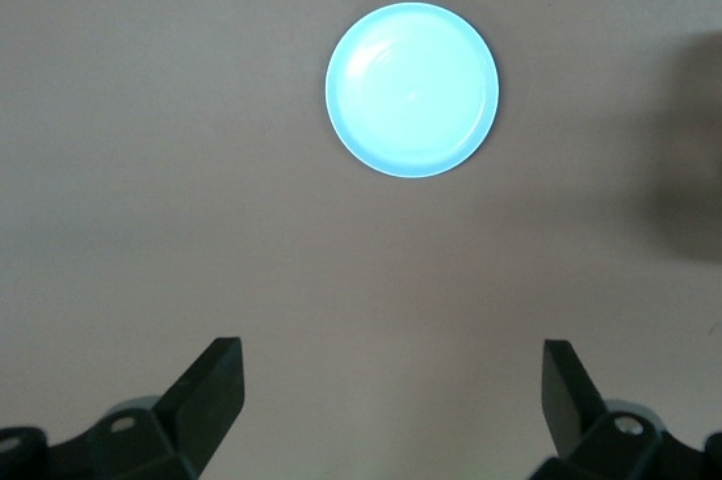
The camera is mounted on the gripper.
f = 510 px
Tell me how much farther the gripper must advance to line up with the light blue plate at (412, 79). [cm] Reply in plain English.
=> I'd say 40.2 centimeters.
Is moving up or moving down in the wrist cam view what aims the gripper at the light blue plate? Reply in plain English.
=> It's up.
